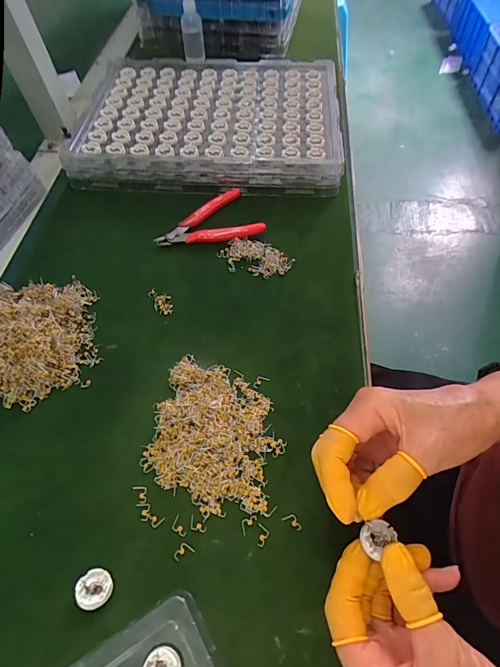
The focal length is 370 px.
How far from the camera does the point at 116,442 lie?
31.3 centimetres

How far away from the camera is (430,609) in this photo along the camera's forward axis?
0.643 ft

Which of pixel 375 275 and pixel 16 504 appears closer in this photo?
pixel 16 504

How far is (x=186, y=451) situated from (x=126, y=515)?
2.50 inches

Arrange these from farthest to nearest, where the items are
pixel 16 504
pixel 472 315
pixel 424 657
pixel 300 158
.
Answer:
1. pixel 472 315
2. pixel 300 158
3. pixel 16 504
4. pixel 424 657

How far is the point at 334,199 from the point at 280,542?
1.265 ft

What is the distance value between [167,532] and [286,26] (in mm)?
801

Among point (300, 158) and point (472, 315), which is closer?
point (300, 158)

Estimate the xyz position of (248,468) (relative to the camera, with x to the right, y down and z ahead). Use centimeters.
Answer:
(-0.1, 10.9, 29.8)

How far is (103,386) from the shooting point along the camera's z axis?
1.114 ft

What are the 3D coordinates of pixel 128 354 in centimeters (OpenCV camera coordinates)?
(-11.8, 2.1, 35.7)

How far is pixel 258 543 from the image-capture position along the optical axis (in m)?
0.27

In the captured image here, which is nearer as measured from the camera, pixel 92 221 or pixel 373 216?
pixel 92 221

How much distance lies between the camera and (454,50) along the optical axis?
2.10 m

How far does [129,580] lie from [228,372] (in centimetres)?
17.4

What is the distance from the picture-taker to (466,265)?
131.4 centimetres

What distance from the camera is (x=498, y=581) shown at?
0.31m

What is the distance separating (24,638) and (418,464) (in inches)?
10.91

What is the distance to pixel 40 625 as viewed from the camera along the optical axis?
24.5 centimetres

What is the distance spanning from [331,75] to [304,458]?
1.795 feet

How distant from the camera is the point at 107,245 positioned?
1.423 ft

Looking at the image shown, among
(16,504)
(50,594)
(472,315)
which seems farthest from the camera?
(472,315)

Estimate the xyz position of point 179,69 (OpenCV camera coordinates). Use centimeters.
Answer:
(-10.9, -40.5, 57.2)
